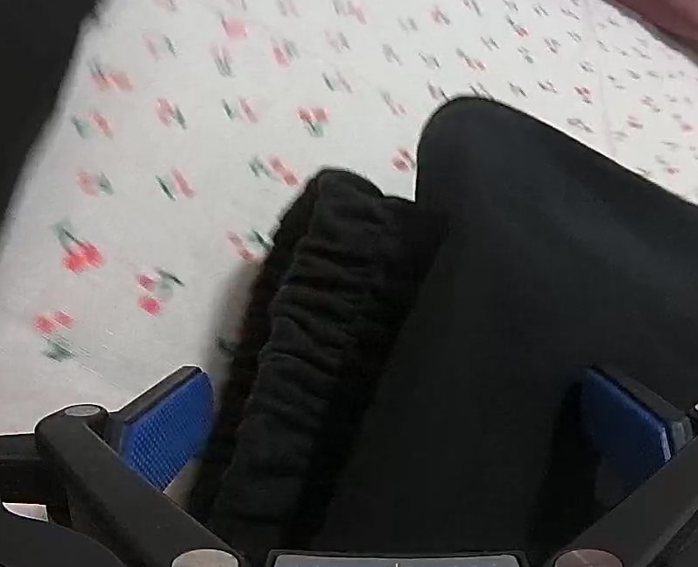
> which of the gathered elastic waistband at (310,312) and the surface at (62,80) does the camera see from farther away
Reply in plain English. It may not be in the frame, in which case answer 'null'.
Of the gathered elastic waistband at (310,312) and the surface at (62,80), the camera is farther from the surface at (62,80).
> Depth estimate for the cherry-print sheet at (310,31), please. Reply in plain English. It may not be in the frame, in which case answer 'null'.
The cherry-print sheet at (310,31) has a depth from the camera of 306 mm.
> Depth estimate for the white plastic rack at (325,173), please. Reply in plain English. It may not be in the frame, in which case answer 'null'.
null
